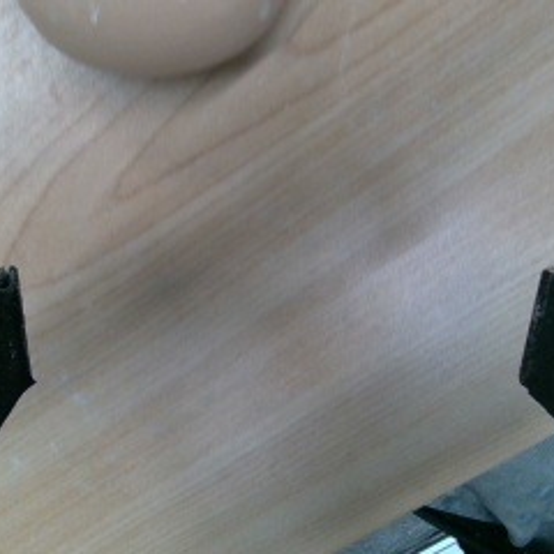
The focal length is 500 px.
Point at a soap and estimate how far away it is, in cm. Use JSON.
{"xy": [137, 38], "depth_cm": 10.5}
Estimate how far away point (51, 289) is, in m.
0.13
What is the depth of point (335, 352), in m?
0.13
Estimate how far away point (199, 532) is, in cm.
15.6
